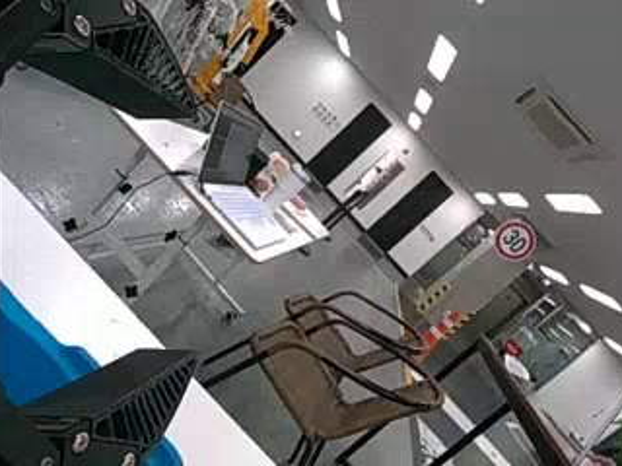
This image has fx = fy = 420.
Prompt: Could you work out the distance between the spot at pixel (306,301) and the spot at pixel (315,286)? Answer in feet. A rough figure will do.
Response: 7

Prompt: What distance separates the spot at pixel (383,117) from the spot at pixel (278,222)? Answer in feet. A rough figure will do.
Response: 25

Prompt: I need to know: is the spot at pixel (278,222) nearer the camera than the spot at pixel (125,183) is?
Response: No

Prompt: How much distance separates the camera from the spot at pixel (22,171)? Answer in feet. A rough figure will do.
Response: 6

Prompt: Where along the depth axis is the spot at pixel (306,301), counting from the camera? Answer in feet. A rough figure will do.
Response: 7

Prompt: Say the depth of the spot at pixel (315,286). Answer in feet. A rough figure will do.
Response: 14

Prompt: Range to the spot at pixel (383,117)? Answer in feet. A rough figure will do.
Response: 28

